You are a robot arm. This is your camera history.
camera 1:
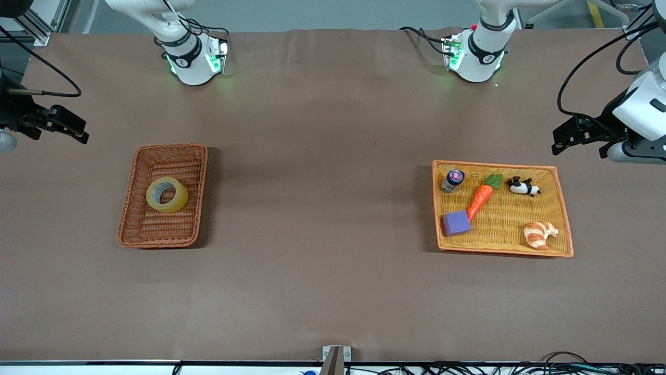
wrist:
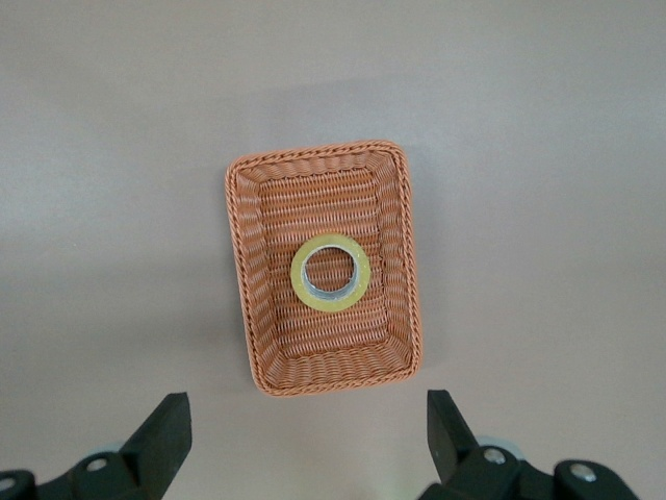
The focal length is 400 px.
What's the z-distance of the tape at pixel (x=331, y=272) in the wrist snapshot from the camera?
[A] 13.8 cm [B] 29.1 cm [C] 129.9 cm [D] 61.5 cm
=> [D] 61.5 cm
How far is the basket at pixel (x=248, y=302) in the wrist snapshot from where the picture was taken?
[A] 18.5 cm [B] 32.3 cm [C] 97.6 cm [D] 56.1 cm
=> [D] 56.1 cm
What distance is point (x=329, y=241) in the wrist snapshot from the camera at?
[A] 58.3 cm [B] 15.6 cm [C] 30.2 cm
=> [A] 58.3 cm
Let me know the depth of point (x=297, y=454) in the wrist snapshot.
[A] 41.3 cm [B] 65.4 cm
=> [B] 65.4 cm
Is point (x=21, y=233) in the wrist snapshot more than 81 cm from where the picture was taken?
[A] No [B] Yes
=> [A] No
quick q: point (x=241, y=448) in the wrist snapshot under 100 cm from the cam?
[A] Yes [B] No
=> [A] Yes
